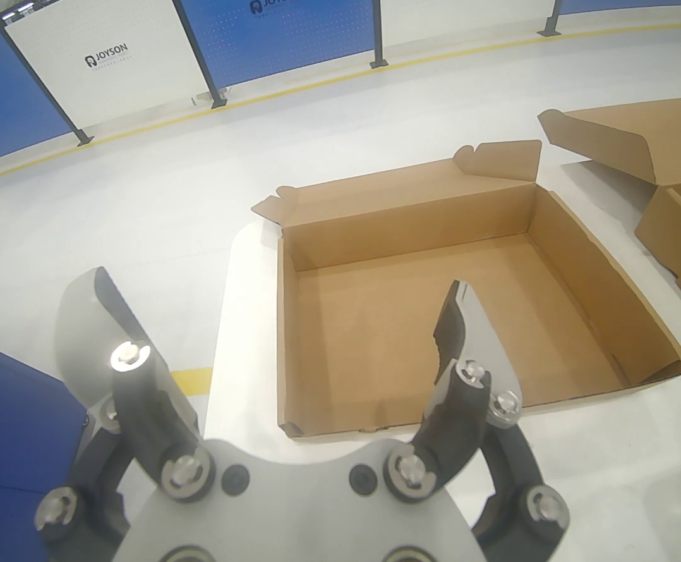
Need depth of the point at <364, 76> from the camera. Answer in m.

2.6 metres

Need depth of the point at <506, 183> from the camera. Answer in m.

0.4 metres

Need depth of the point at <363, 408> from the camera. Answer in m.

0.3 metres

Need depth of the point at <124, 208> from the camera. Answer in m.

2.0 metres

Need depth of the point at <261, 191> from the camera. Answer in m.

1.8 metres

